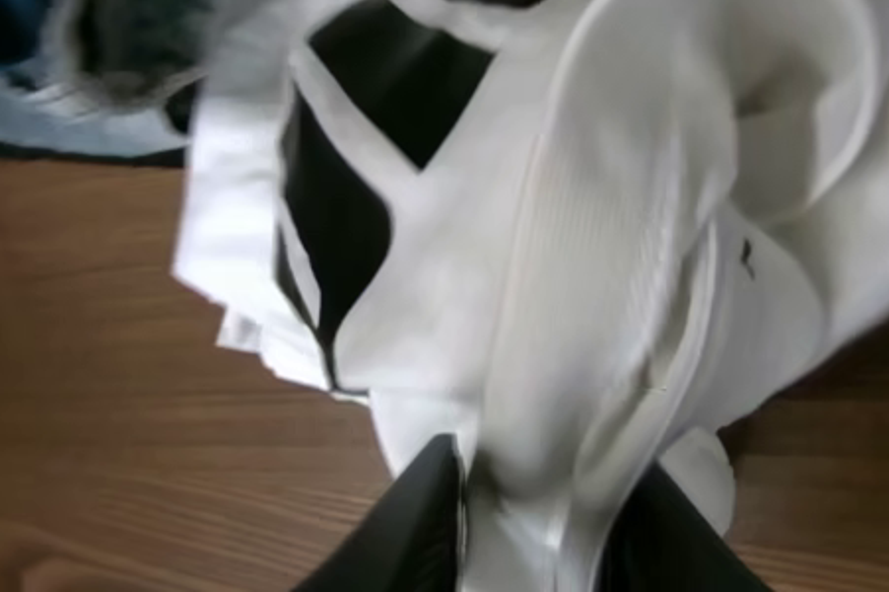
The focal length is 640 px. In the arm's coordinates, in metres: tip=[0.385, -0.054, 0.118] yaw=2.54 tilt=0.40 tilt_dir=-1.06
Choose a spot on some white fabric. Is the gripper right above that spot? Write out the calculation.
White fabric: at (669, 216)
Where the gripper would land: (534, 465)
Gap right in the picture ≈ 0.016 m
Gap up in the picture ≈ 0.039 m
Picture right, in the arm's axes = (cos(yaw), sin(yaw)) = (cos(2.54), sin(2.54)) = (-0.824, 0.566)
Picture up, in the arm's axes = (-sin(yaw), cos(yaw)) = (-0.566, -0.824)
Move = gap right · picture right + gap up · picture up = 0.016 · (-0.824, 0.566) + 0.039 · (-0.566, -0.824) = (-0.035, -0.023) m
Target = tip + move = (0.385, -0.054) + (-0.035, -0.023) = (0.350, -0.077) m
Length of the move = √((-0.035)² + (-0.023)²) = 0.042 m
Lined up (within 0.02 m)? 0.042 ≥ 0.02, so no
